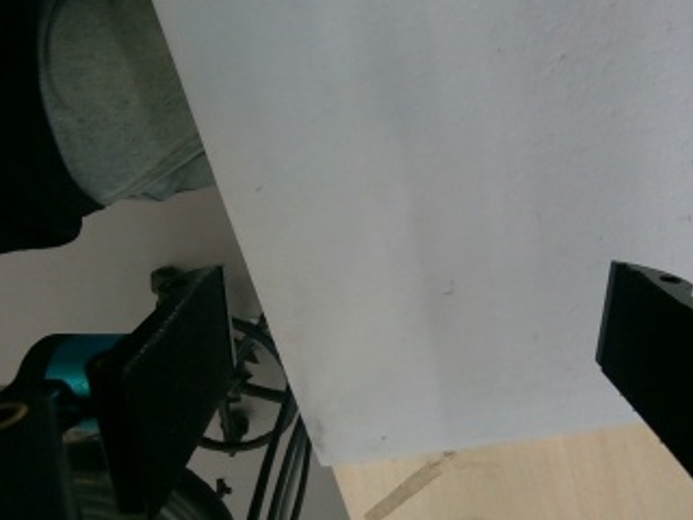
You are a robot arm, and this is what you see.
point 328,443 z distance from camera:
28 cm
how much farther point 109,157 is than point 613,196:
13 cm
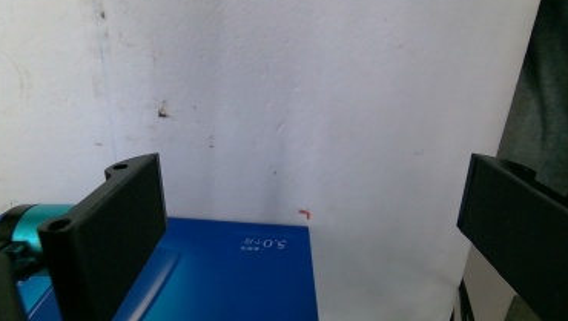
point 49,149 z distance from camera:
26 cm
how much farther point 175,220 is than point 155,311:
9 cm
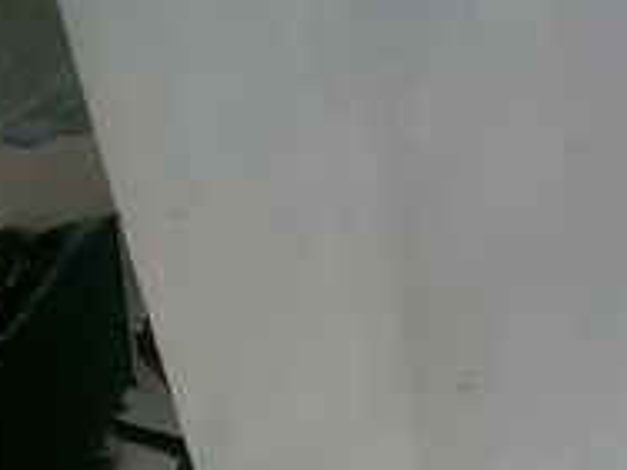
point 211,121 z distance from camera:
21 cm
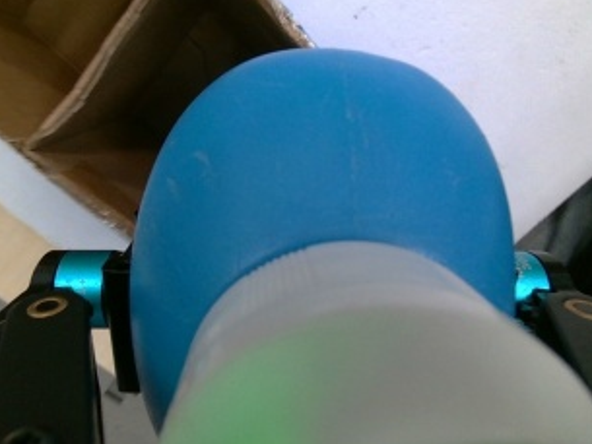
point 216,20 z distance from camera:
28 cm
